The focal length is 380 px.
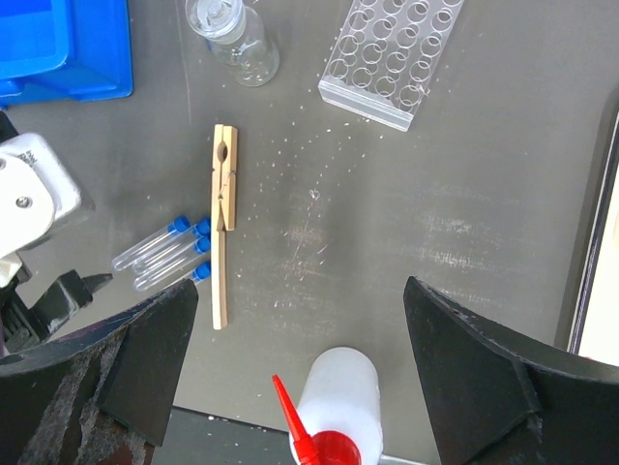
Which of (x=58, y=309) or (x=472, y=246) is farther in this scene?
(x=472, y=246)

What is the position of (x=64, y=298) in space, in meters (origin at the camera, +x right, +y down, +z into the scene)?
(-0.139, 0.036, 0.212)

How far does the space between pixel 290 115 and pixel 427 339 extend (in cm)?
25.1

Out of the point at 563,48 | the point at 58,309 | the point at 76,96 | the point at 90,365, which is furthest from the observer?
the point at 76,96

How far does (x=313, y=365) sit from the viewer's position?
0.33 metres

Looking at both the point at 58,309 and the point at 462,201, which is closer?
the point at 58,309

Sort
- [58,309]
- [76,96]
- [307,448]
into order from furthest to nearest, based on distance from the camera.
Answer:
[76,96]
[58,309]
[307,448]

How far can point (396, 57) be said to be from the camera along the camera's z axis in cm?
28.4

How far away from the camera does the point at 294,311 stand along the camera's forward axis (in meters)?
0.33

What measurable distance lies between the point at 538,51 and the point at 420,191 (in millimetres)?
140

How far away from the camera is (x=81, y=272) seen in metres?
0.36

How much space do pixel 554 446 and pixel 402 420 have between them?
0.29 metres

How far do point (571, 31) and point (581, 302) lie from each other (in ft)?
0.69

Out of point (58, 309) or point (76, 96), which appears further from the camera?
point (76, 96)

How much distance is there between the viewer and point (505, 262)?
305 mm

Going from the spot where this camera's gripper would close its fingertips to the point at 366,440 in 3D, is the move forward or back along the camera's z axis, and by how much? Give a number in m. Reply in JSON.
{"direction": "forward", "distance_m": 0.071}

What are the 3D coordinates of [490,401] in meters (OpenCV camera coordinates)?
(0.039, 0.036, 0.081)

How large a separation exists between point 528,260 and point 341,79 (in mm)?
205

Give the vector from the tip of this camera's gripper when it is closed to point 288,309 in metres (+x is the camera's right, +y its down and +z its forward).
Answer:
(-0.015, 0.045, 0.186)

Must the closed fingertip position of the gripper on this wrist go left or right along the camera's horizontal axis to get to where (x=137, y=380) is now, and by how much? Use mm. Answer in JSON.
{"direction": "left", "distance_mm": 41}

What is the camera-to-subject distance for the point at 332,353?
32.0 cm

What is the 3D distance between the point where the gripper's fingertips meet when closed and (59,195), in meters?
0.12

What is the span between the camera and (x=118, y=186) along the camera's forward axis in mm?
353

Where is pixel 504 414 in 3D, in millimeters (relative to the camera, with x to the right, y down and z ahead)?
(39, 36, 75)

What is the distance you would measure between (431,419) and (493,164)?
0.24 metres

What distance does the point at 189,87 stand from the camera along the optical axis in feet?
1.11

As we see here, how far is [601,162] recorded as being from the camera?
29.1cm
